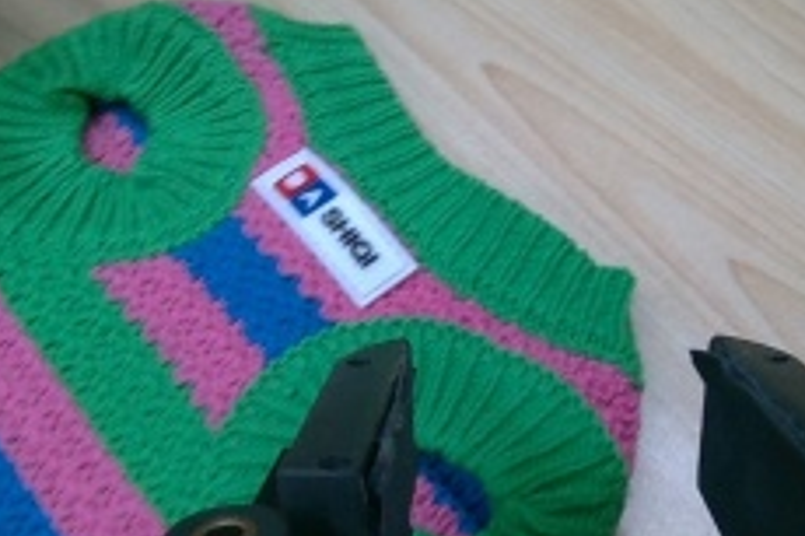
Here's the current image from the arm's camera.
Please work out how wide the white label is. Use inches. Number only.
0.6
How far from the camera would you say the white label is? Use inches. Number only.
6.0
